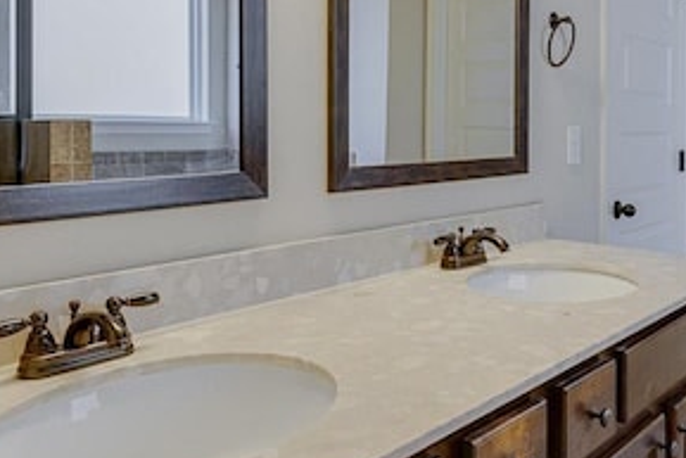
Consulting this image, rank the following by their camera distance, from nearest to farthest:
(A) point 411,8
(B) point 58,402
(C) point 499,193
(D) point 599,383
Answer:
(B) point 58,402
(D) point 599,383
(A) point 411,8
(C) point 499,193

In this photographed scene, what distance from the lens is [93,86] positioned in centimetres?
110

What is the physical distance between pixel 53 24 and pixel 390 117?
74cm

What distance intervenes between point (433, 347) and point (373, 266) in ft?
1.54

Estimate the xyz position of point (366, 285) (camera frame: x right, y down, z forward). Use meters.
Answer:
(0.05, 0.11, 1.44)

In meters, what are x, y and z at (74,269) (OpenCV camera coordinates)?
(-0.40, 0.05, 1.08)

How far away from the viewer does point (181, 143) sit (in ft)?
3.94

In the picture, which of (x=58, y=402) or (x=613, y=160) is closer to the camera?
(x=58, y=402)

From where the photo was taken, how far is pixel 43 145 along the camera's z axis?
1.04 meters

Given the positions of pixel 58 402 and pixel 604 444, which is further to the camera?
pixel 604 444

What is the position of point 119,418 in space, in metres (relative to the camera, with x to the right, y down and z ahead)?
(-0.29, 0.25, 0.98)

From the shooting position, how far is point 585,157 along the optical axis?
2203 mm

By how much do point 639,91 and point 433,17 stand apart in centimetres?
118

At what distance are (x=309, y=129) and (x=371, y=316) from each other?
0.41 meters

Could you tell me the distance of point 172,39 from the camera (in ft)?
3.88

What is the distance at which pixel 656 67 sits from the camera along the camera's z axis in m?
2.58

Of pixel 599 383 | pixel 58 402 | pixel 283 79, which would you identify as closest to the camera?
pixel 58 402

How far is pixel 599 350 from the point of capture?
1.07 meters

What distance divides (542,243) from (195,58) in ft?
3.79

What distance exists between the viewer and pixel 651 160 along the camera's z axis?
2.59 meters

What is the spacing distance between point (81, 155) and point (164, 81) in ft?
0.63

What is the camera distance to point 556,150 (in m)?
2.09
